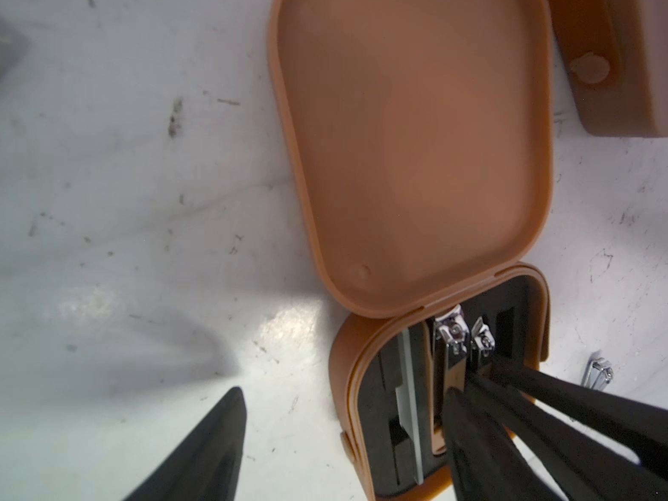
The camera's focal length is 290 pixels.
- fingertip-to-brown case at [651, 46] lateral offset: right: 112 millimeters
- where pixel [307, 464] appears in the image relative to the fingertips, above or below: below
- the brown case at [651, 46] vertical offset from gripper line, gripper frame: up: 100 millimeters
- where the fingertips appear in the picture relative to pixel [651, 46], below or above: below
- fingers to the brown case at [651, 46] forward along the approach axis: 63 millimeters
